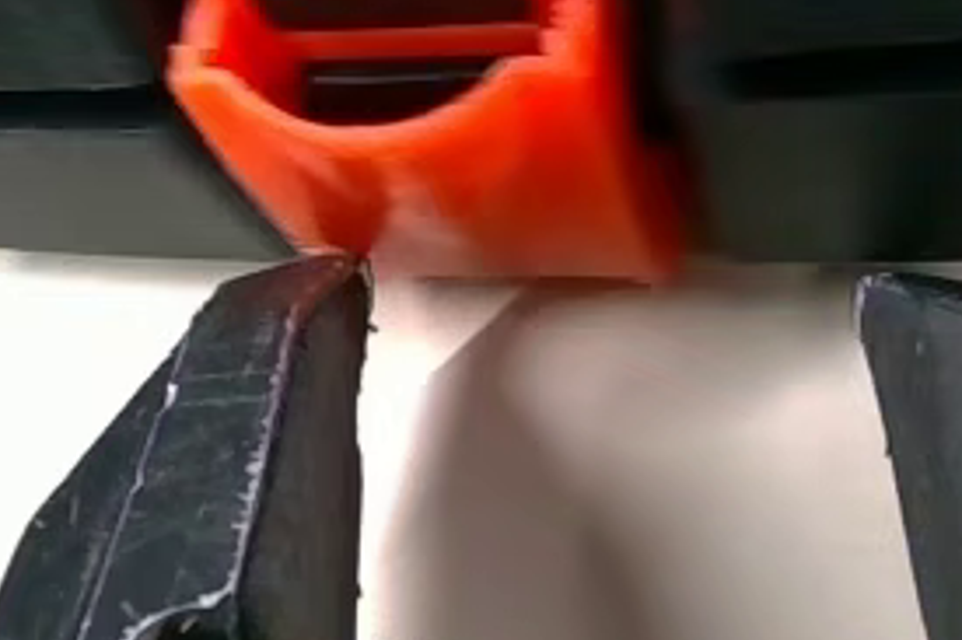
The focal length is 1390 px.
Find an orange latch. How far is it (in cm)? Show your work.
Position in the image: (411, 82)
Opposite edges: (185, 110), (628, 79)
Size in pixels = sqrt((628 - 185)**2 + (110 - 79)**2) = 444 px
Real size ~ 2.8 cm
Depth = focal length * real size / size in pixels = 1390 * 2.8 / 444 = 8.8 cm
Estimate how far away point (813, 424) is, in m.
0.10
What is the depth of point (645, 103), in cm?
9.3
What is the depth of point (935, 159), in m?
0.09
